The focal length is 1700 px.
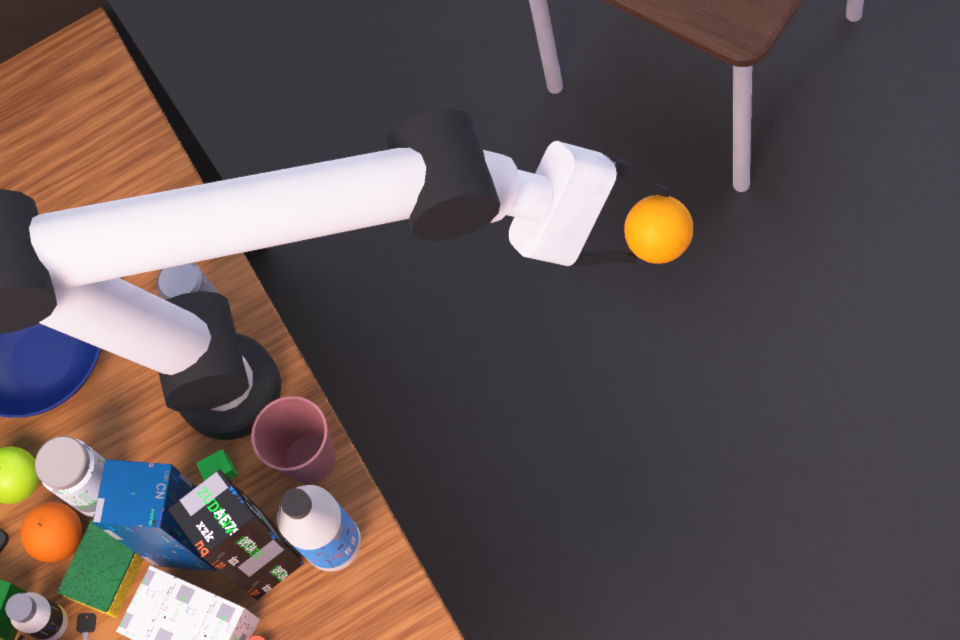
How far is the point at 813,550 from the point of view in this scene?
2.656 metres

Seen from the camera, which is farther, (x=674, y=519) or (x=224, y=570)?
(x=674, y=519)

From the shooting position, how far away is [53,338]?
2.048 m

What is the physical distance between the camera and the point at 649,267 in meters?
2.864

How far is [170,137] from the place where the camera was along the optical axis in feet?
6.987

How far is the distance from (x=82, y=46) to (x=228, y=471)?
2.069 ft

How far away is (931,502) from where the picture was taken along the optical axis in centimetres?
265.7

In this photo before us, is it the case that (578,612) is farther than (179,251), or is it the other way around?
(578,612)

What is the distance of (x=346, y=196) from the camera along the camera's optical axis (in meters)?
1.665

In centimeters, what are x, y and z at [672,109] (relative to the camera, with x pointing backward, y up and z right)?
(-296.3, 36.7, 33.6)

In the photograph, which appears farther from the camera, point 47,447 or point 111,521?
point 47,447

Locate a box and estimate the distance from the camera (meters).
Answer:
[146,512], 1.738 meters

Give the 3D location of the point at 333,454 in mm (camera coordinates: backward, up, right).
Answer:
(-1927, -153, -166)

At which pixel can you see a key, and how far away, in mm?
(86,624), 1915 mm

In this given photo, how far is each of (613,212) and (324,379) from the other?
56.9cm

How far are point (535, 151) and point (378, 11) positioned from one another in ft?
1.374

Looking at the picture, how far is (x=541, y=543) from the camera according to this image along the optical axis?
107.09 inches

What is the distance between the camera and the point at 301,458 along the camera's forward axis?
6.396 ft

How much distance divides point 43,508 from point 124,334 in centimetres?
31.9
